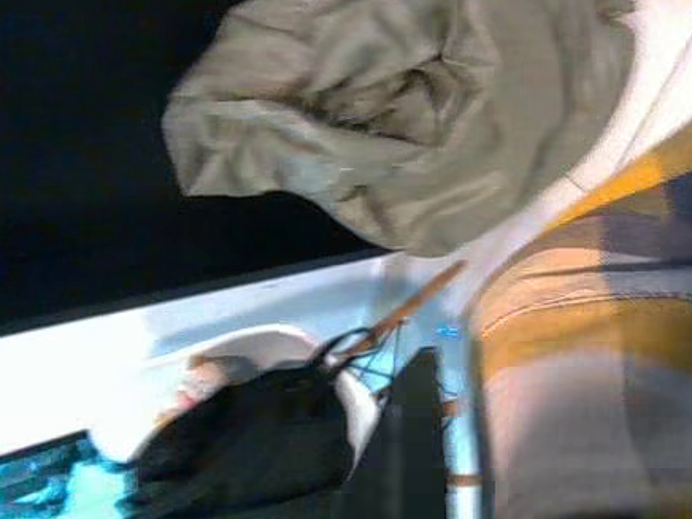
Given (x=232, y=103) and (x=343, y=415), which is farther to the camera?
(x=343, y=415)

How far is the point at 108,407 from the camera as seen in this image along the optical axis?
1.069 metres

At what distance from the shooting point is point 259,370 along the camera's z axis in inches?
45.13

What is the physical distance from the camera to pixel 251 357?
1119mm

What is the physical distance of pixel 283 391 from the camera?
104.0 centimetres

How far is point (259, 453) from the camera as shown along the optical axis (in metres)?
1.012

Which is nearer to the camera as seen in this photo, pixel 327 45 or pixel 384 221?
pixel 327 45

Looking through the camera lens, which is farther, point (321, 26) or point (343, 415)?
point (343, 415)

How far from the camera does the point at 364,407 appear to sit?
0.983m

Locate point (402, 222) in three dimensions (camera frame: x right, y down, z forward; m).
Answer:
(0.093, -0.060, 1.043)

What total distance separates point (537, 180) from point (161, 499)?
2.565 ft

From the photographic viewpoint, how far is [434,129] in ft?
2.801

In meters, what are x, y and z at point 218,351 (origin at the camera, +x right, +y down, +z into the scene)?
(-0.211, 0.153, 1.089)

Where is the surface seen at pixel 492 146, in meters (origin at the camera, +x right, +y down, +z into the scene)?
(0.206, -0.159, 0.888)

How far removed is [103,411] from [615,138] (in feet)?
3.035

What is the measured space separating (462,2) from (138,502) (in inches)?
34.36

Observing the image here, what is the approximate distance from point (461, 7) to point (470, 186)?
0.277 m

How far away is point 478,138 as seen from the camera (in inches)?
34.16

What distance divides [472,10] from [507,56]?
2.82 inches

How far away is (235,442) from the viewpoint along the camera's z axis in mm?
1017

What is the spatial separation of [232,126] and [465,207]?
1.198 feet
